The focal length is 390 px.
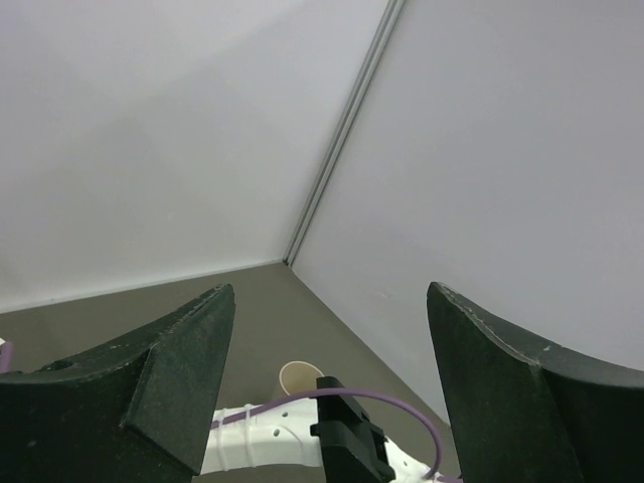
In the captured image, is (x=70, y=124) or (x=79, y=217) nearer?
(x=70, y=124)

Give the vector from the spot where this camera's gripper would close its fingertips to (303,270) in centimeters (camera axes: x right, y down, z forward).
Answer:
(-7.5, 6.8, 107.7)

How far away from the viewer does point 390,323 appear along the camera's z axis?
1.031m

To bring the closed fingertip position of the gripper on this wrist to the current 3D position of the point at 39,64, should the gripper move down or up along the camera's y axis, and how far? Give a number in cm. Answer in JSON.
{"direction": "up", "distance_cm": 27.5}

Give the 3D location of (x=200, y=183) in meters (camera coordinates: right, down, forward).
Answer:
(-0.279, -0.129, 0.867)

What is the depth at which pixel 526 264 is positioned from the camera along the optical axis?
79.7 centimetres

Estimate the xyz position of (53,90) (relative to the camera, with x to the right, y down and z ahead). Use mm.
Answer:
(-414, -230, 588)

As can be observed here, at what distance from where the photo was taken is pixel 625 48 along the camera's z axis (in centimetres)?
66.0

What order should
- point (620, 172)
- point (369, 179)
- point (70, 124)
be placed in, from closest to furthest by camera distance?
point (70, 124) < point (620, 172) < point (369, 179)

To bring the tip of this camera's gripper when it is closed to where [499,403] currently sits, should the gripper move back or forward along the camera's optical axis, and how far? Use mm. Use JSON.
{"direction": "back", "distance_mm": 65}

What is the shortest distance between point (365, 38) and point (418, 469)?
0.911 metres

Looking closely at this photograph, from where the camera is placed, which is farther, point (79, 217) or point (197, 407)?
point (79, 217)

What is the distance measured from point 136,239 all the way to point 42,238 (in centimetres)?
17.1

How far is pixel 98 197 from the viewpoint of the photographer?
728 mm

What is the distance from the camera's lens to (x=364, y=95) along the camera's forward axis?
3.339 ft

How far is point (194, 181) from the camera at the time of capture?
33.59 inches

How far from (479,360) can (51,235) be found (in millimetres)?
816

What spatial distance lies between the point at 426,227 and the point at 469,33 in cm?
42.9

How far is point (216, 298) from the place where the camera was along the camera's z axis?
129 millimetres

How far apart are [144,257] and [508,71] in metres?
0.864

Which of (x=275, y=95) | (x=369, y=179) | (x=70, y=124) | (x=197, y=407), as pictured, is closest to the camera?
(x=197, y=407)

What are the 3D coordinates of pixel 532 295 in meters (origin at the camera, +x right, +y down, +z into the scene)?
(0.419, 0.108, 0.796)

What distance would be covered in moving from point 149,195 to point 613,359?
3.105ft

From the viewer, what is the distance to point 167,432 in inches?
3.56

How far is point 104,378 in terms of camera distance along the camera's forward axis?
66 mm

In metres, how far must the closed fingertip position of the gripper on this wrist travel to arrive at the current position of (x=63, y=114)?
0.664

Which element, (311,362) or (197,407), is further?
(311,362)
